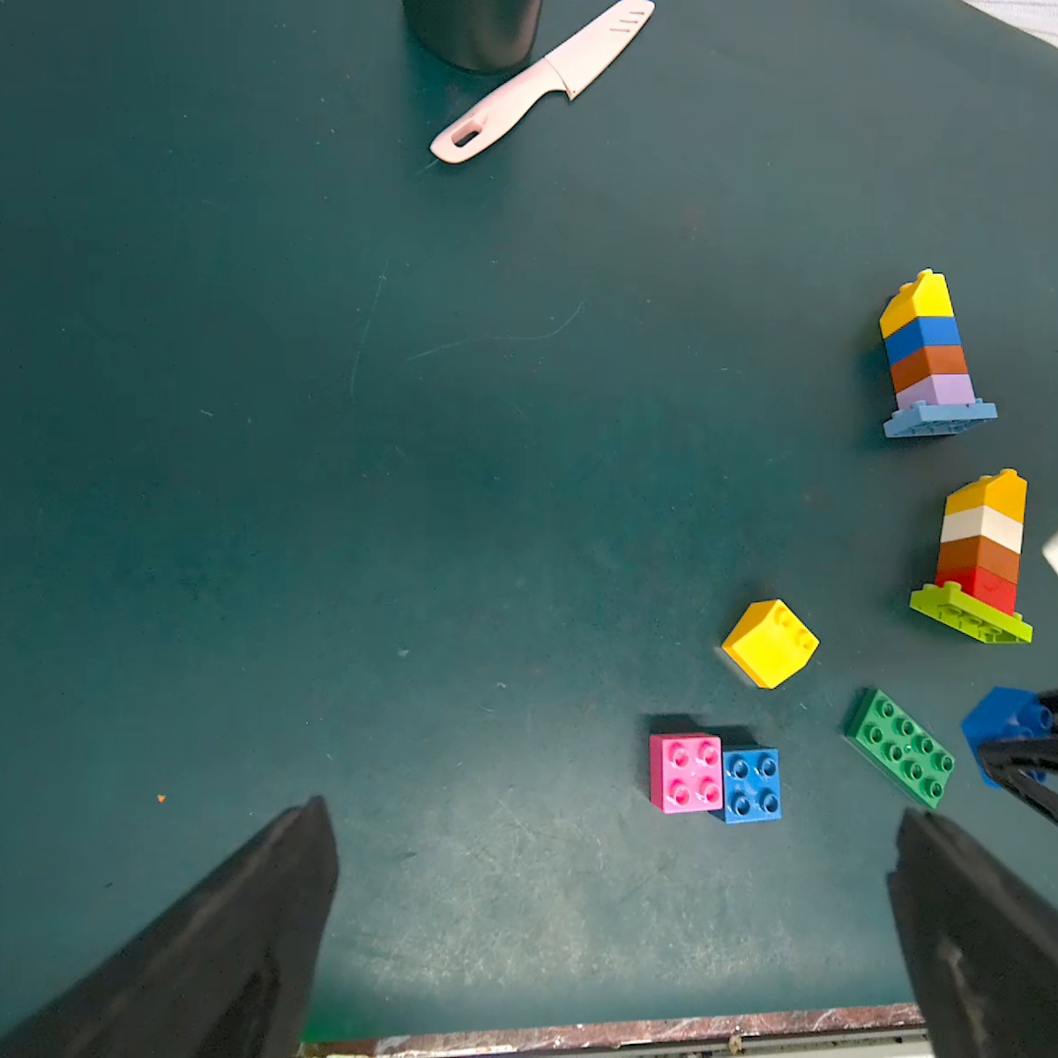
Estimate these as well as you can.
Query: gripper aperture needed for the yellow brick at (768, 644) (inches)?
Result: 1.5in
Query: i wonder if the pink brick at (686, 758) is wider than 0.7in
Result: Yes
